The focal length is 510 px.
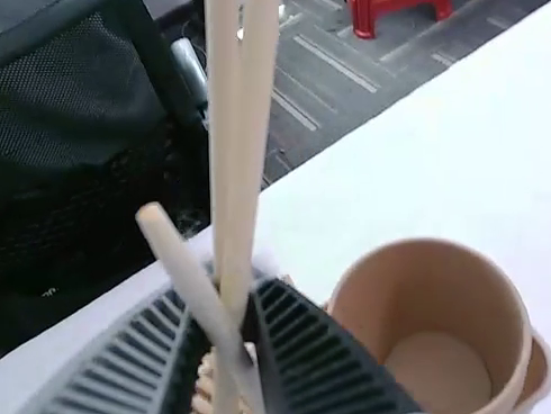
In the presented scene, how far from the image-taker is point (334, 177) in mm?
456

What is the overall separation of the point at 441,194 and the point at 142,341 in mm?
367

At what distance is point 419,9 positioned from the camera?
1644 millimetres

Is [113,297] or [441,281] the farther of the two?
[113,297]

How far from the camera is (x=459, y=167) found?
436mm

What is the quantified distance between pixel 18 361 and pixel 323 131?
112.4cm

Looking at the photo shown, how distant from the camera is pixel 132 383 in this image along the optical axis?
8.9 cm

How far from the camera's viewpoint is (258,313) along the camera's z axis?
0.358ft

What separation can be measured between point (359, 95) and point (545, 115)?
106.6cm

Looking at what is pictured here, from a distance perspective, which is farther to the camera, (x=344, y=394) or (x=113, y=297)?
(x=113, y=297)

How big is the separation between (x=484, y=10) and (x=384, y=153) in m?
1.358

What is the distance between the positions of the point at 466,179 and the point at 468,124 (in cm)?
6.0

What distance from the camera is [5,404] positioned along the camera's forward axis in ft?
1.325

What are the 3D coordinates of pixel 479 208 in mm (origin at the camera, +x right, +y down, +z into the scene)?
(159, 1, 412)

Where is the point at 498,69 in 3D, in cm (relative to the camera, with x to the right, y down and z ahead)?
(20.8, -12.9, 48.7)

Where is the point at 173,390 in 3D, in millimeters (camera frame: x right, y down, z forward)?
(-17, 31, 89)

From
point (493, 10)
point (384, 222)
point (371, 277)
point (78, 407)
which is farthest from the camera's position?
point (493, 10)

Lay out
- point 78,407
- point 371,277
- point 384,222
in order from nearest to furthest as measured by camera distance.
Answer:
1. point 78,407
2. point 371,277
3. point 384,222

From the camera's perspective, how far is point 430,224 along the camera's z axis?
0.412 m

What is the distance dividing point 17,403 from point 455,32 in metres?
1.529

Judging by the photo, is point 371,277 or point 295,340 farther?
point 371,277

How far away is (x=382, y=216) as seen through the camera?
42.4 centimetres

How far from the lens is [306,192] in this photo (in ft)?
1.489
